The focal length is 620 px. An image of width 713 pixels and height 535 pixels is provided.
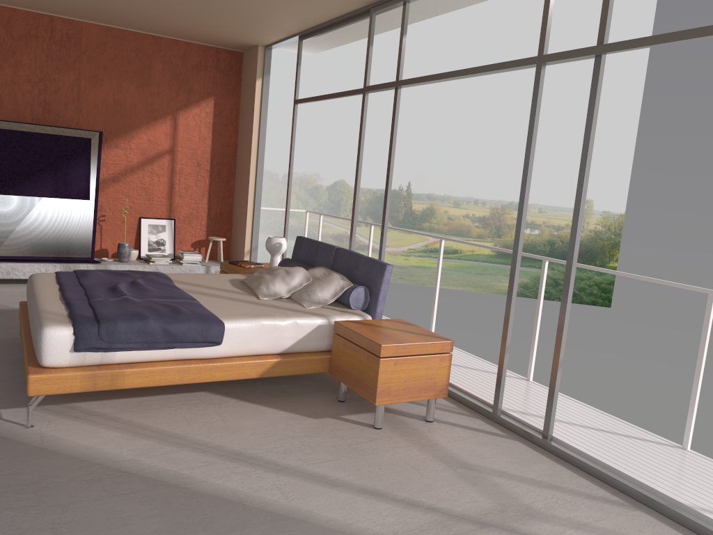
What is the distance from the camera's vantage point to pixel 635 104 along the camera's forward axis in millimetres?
22820

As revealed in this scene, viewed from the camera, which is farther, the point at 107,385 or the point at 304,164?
the point at 304,164

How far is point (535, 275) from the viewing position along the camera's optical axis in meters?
24.2

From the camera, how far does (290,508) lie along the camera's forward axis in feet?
9.44

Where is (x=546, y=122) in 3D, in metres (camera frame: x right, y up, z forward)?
(7.20, 5.51, 23.43)

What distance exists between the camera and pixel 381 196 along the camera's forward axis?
24.8 m

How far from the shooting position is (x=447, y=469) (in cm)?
343

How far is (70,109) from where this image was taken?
7.52m

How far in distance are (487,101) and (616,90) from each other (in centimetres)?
467

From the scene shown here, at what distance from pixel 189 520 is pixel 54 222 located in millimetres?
5557

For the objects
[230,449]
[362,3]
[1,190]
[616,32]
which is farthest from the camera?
[616,32]

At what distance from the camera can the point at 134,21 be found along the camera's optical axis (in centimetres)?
725

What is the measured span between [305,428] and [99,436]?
3.86ft

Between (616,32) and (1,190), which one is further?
(616,32)

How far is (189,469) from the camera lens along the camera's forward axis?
10.4 feet

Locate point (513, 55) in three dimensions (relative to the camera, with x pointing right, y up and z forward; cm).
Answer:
(594, 802, 2336)

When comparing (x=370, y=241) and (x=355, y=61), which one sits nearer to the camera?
(x=370, y=241)

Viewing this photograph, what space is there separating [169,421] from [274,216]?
2234 centimetres

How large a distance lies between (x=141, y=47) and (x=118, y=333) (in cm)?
537

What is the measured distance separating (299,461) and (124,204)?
568cm

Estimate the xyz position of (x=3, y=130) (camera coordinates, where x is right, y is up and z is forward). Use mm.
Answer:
(-3932, 1523, 6871)

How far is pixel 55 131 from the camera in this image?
7.13 metres

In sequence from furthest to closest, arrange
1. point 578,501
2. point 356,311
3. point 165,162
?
point 165,162 → point 356,311 → point 578,501
